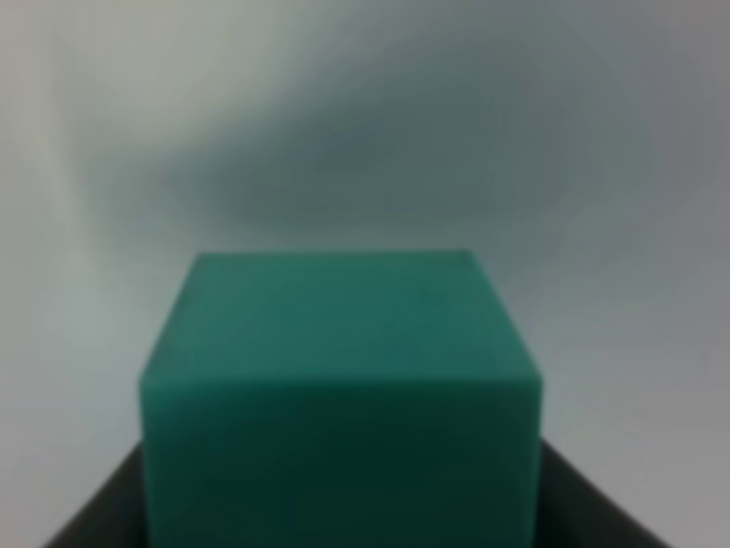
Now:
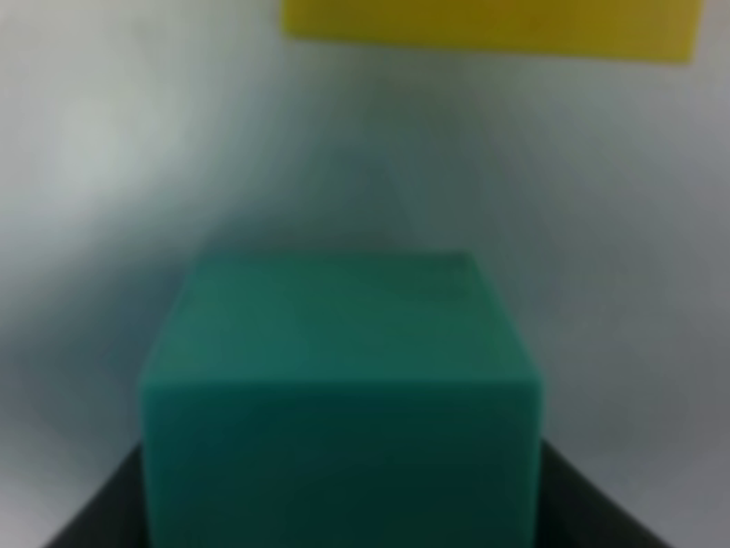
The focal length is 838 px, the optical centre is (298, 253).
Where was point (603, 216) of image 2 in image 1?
out of view
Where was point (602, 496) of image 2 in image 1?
on the gripper
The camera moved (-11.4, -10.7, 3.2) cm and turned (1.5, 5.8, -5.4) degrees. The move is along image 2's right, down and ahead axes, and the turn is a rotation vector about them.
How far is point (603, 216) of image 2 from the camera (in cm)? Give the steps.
In image 1: out of view, so can't triangulate
Depth by eye ≈ 13.5 cm
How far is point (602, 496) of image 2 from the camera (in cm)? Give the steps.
In image 1: it moves with the camera, so can't triangulate
Depth by eye ≈ 11.0 cm
